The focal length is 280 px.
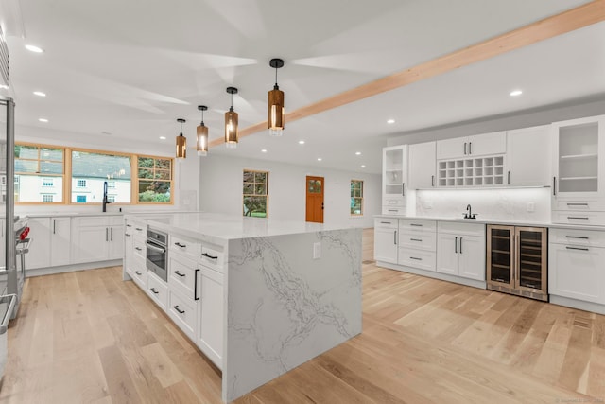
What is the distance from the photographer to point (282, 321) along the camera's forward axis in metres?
1.90

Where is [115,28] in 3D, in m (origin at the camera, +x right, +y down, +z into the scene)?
(-1.33, -1.24, 2.00)

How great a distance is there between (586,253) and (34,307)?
598 cm

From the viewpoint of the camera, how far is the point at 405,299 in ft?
11.0

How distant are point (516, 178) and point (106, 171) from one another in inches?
269

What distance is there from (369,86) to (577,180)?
9.39ft

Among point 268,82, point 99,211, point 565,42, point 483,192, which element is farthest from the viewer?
point 99,211

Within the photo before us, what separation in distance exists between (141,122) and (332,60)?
340 cm

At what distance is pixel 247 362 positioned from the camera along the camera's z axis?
5.66ft

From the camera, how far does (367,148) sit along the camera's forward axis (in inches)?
253

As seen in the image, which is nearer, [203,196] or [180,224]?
[180,224]

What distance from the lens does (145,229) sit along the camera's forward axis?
3127 mm

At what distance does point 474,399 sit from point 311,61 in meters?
2.69

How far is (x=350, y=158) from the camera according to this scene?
26.1 feet

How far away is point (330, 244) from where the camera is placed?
87.2 inches

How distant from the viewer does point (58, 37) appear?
82.7 inches

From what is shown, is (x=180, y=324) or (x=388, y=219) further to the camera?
(x=388, y=219)

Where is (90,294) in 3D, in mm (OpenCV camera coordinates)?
(-2600, 1135, 3434)

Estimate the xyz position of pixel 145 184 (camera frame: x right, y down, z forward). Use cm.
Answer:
(-329, -38, 586)

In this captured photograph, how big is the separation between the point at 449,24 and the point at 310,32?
0.96m

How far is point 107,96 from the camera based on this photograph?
328cm

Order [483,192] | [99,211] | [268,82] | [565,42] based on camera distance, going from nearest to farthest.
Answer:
1. [565,42]
2. [268,82]
3. [483,192]
4. [99,211]

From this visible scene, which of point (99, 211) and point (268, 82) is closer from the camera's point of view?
point (268, 82)
